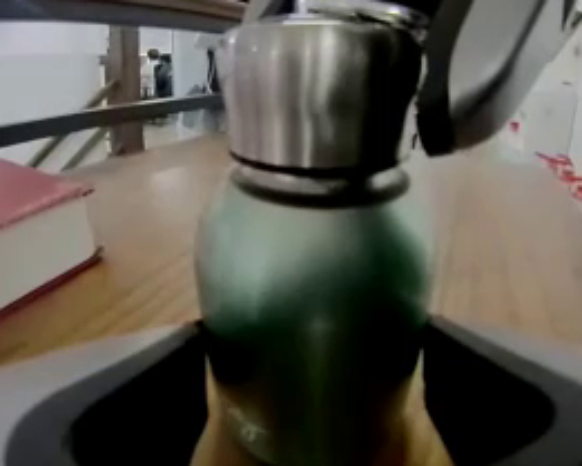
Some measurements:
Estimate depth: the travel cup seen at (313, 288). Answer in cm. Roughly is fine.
Approximately 9 centimetres.

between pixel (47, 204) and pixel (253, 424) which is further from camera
Pixel (47, 204), by depth.

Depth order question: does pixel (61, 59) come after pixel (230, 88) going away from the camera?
Yep

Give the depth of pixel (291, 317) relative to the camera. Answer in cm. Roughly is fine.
9 centimetres, roughly.

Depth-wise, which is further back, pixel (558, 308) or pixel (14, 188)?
That's pixel (14, 188).

